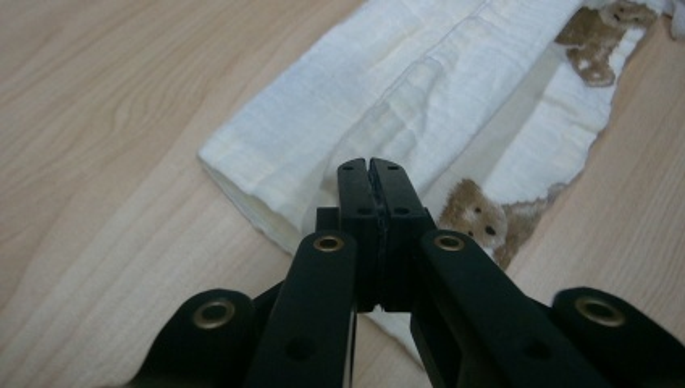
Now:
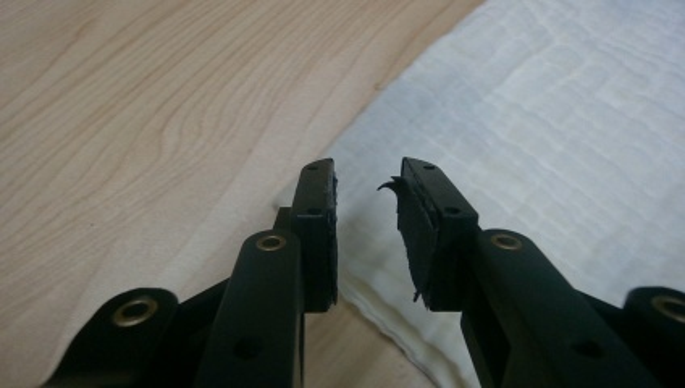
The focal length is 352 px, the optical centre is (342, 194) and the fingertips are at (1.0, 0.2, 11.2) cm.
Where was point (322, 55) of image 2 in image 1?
[248, 49]
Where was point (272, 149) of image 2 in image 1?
[203, 121]
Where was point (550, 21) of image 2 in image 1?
[421, 11]
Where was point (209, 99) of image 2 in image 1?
[154, 85]
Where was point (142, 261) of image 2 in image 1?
[95, 210]
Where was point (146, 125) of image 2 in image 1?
[101, 107]
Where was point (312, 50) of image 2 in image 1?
[239, 45]
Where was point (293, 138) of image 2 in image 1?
[220, 111]
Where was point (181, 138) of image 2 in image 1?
[131, 115]
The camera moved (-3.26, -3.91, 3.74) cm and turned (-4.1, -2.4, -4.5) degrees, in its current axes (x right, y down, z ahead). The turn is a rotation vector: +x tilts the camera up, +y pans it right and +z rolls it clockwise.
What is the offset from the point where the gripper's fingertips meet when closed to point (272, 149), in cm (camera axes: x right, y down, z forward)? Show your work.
In image 1: (203, 121)
Lens distortion: small
Corrected for the turn = (203, 121) rotated by (4.1, 2.4, 4.5) degrees = (224, 85)
Shift in y = 85 - 149 = -64 px
Pixels from centre = 85 - 194 = -109 px
Depth = (focal length · move down - pixels from centre · move ahead) / shift = (352 · (-3.91) - (-109) · 3.74) / (-64) = (-1376.32 - (-407.66)) / (-64) = -968.66 / (-64) = 15.1 cm
Right of the camera = (x - centre x) · depth / focal length = (272 - 342) · 15.1 / 352 = -3.0 cm
Down from the camera = (y - centre y) · depth / focal length = (149 - 194) · 15.1 / 352 = -1.9 cm
From the fingertips = (right, down, depth) - fingertips = (-3.0, -1.9, 15.1) - (1.0, 0.2, 11.2) = (-4.0, -2.1, 3.9) cm
Would closing now pinch that exact spot? no
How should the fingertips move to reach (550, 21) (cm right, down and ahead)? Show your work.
In image 1: (421, 11)
Lens distortion: small
Corrected for the turn = (421, 11) rotated by (4.1, 2.4, 4.5) degrees = (456, -17)
Shift in x = 456 - 550 = -94 px
Pixels from centre = 456 - 342 = 114 px
Depth = (focal length · move right - pixels from centre · move ahead) / shift = (352 · (-3.26) - 114 · 3.74) / (-94) = (-1147.52 - 426.36) / (-94) = -1573.88 / (-94) = 16.7 cm
Right of the camera = (x - centre x) · depth / focal length = (550 - 342) · 16.7 / 352 = 9.9 cm
Down from the camera = (y - centre y) · depth / focal length = (21 - 194) · 16.7 / 352 = -8.2 cm
From the fingertips = (right, down, depth) - fingertips = (9.9, -8.2, 16.7) - (1.0, 0.2, 11.2) = (8.9, -8.4, 5.5) cm
Would closing now pinch that exact spot? no
